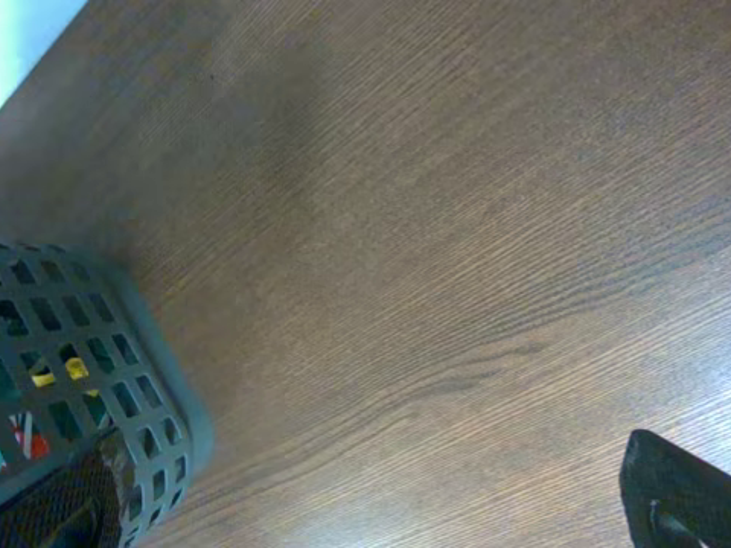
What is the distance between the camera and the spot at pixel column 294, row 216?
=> 0.361 meters.
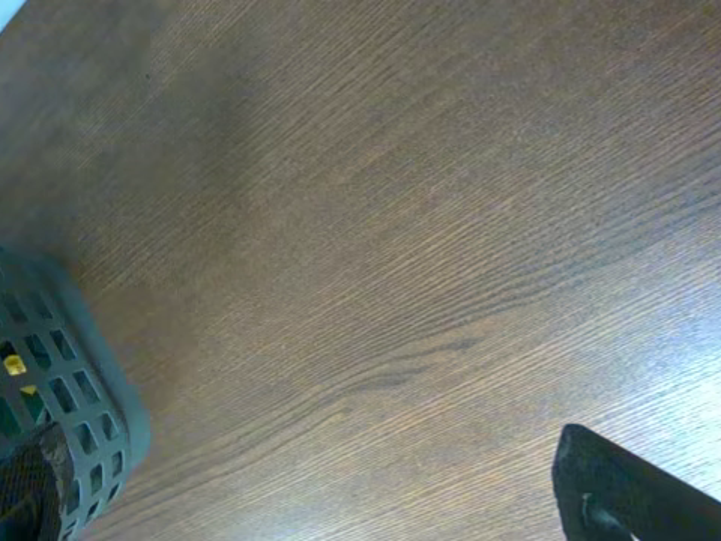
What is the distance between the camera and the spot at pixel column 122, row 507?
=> 0.400 meters.
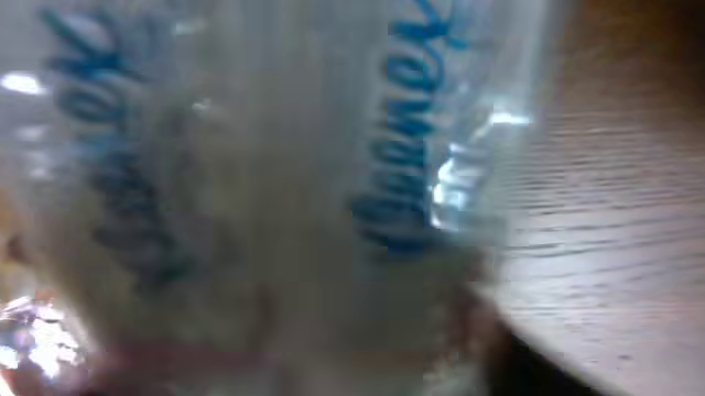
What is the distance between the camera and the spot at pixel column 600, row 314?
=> 0.143 meters.
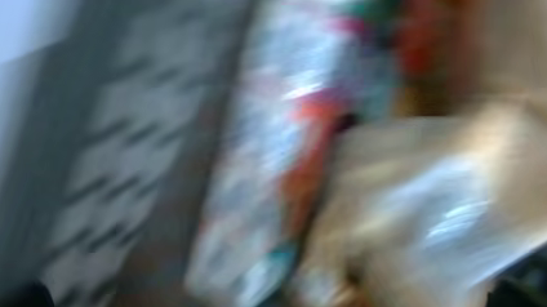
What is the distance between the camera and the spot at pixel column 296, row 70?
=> 0.274 meters.
